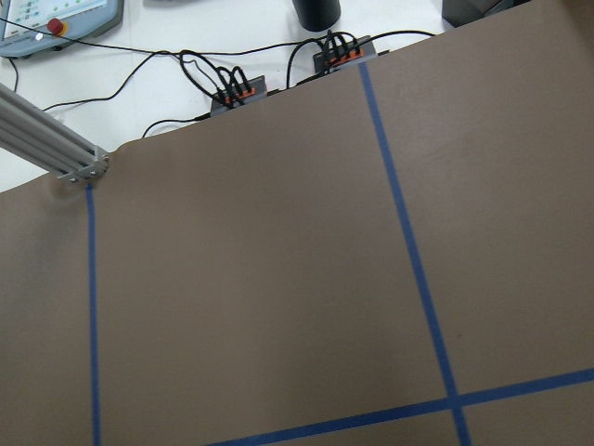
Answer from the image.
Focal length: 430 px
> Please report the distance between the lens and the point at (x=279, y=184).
It's about 20.5 in away.
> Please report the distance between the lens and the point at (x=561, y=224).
It's about 16.7 in away.
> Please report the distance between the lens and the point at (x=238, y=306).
It's about 19.3 in away.
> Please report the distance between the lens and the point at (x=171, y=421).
It's about 18.6 in away.
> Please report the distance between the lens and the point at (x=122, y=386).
It's about 19.7 in away.
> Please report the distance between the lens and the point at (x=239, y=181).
It's about 21.2 in away.
